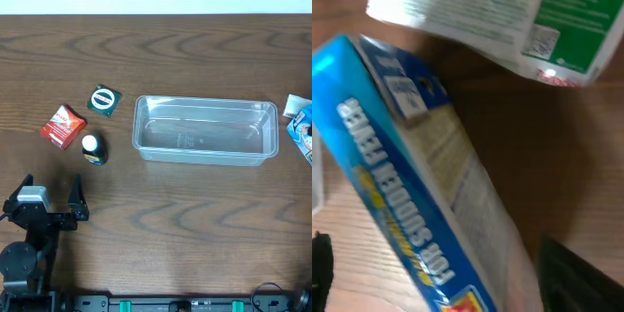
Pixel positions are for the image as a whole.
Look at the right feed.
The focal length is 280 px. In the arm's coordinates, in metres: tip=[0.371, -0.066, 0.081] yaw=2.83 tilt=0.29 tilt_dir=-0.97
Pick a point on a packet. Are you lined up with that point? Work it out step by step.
Packet: at (523, 27)
Going straight down, the gripper lands at: (433, 257)
Error right in the image ≈ 0.027 m
Error up in the image ≈ 0.088 m
Image right, in the arm's axes = (cos(yaw), sin(yaw)) = (cos(2.83), sin(2.83)) = (-0.952, 0.307)
Image up, in the arm's axes = (-sin(yaw), cos(yaw)) = (-0.307, -0.952)
Move = error right * image right + error up * image up = 0.027 * (-0.952, 0.307) + 0.088 * (-0.307, -0.952) = (-0.053, -0.075) m
New position = tip + move = (0.371, -0.066) + (-0.053, -0.075) = (0.318, -0.141) m
Distance to move = sqrt((-0.053)^2 + (-0.075)^2) = 0.092 m
Lined up (within 0.02 m)? 0.092 >= 0.02, so no
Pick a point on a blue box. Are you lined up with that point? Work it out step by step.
Blue box: at (420, 186)
Going straight down, the gripper lands at: (433, 257)
Error right in the image ≈ -0.004 m
Error up in the image ≈ 0.027 m
Image right, in the arm's axes = (cos(yaw), sin(yaw)) = (cos(2.83), sin(2.83)) = (-0.952, 0.307)
Image up, in the arm's axes = (-sin(yaw), cos(yaw)) = (-0.307, -0.952)
Move = error right * image right + error up * image up = -0.004 * (-0.952, 0.307) + 0.027 * (-0.307, -0.952) = (-0.004, -0.027) m
New position = tip + move = (0.371, -0.066) + (-0.004, -0.027) = (0.367, -0.093) m
Distance to move = sqrt((-0.004)^2 + (-0.027)^2) = 0.027 m
Lined up (within 0.02 m)? 0.027 >= 0.02, so no
